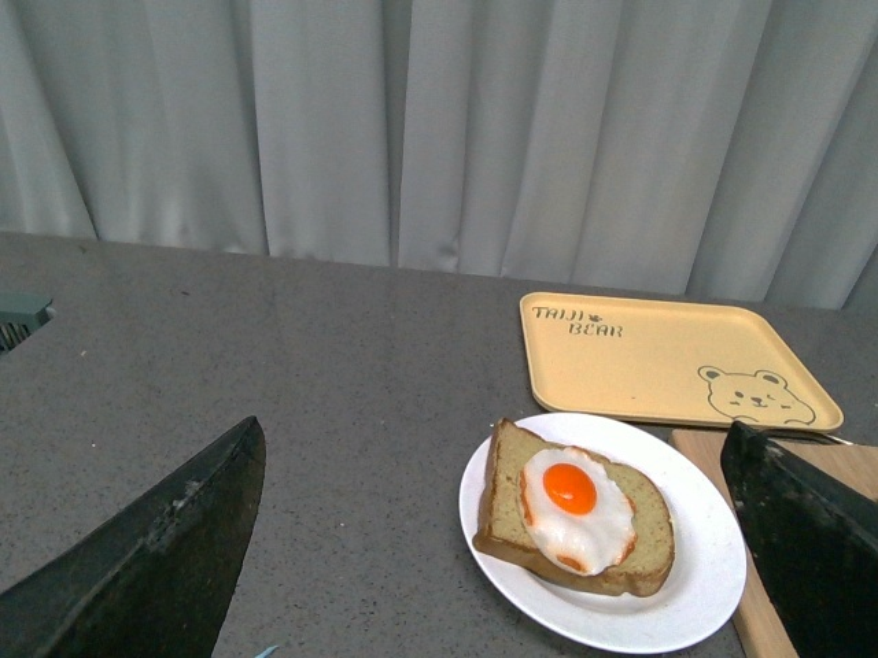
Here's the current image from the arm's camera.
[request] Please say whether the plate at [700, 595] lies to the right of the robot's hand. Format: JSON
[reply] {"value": true}
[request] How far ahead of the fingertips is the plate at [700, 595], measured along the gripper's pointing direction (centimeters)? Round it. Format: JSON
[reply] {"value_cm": 14}
